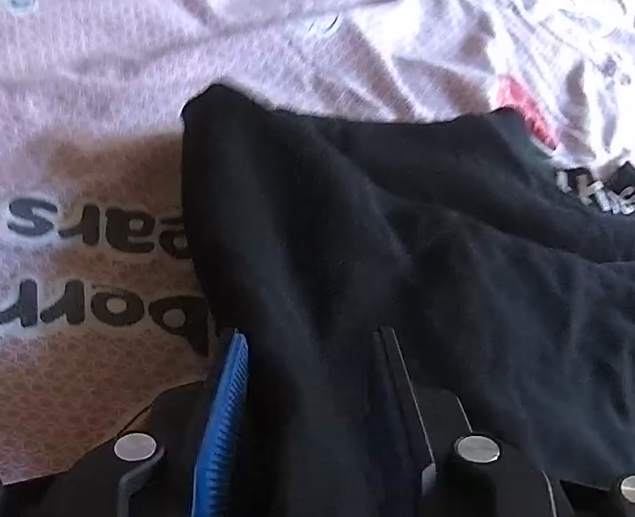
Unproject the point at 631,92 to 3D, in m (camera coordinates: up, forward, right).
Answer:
(0.142, 0.408, 0.282)

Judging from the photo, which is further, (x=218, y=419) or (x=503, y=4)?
(x=503, y=4)

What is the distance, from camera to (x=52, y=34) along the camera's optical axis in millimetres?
201

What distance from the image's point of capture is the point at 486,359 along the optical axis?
0.562 feet

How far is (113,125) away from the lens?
0.636 feet

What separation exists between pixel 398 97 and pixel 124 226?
6.14 inches

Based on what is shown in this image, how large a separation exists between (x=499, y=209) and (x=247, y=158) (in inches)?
4.24

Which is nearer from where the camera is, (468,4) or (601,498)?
(601,498)

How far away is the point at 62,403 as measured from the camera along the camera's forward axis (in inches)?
5.62

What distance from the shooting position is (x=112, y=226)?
175 mm

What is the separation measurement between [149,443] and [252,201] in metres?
0.10

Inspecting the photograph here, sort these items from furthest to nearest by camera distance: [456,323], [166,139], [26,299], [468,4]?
[468,4], [166,139], [456,323], [26,299]

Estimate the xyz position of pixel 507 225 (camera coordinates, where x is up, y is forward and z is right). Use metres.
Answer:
(0.013, 0.216, 0.079)

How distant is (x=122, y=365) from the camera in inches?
6.11

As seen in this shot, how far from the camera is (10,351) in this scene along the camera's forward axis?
0.14 metres

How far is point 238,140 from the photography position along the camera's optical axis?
0.572 ft

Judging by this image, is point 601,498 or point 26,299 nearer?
point 601,498

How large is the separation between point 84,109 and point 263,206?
8.7 cm

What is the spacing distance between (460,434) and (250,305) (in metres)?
0.08

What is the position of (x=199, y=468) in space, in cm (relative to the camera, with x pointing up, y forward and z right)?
(-3.2, 7.8, -1.8)

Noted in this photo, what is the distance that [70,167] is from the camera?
178 millimetres

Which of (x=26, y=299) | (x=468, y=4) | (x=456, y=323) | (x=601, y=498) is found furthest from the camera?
(x=468, y=4)

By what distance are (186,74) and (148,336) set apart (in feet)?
0.39
